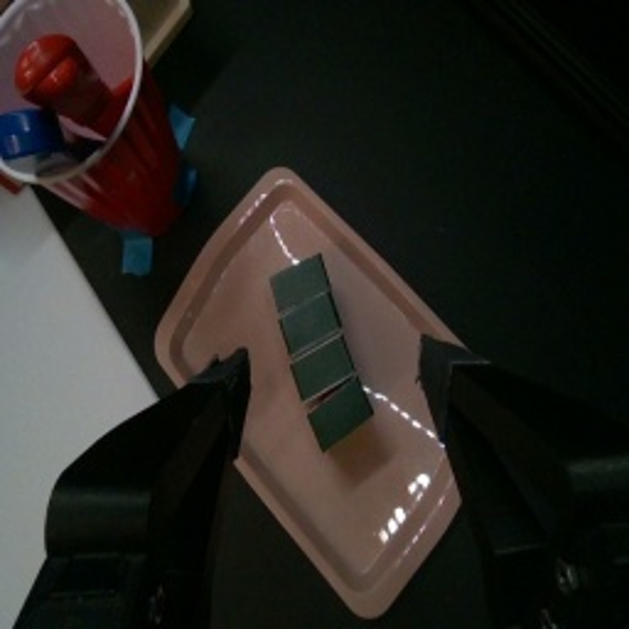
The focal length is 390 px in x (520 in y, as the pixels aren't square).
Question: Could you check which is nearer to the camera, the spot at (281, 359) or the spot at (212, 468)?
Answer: The spot at (212, 468).

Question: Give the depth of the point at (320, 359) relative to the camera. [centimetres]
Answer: Depth: 24.7 centimetres.

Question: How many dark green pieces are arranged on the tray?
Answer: There are four dark green pieces on the tray.

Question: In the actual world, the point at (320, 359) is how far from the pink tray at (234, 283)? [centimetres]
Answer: Just about 9.5 centimetres.

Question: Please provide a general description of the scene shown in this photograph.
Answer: A glossy pink tray holding a row of dark green pieces rests on a dark surface, between the black fingers of a gripper. At the upper left stands a red cup with a white interior, which contains red and blue objects and has pieces of blue tape near its base. A white surface is visible along the left edge.

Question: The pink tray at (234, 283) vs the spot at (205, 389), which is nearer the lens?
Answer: I'd say the spot at (205, 389).

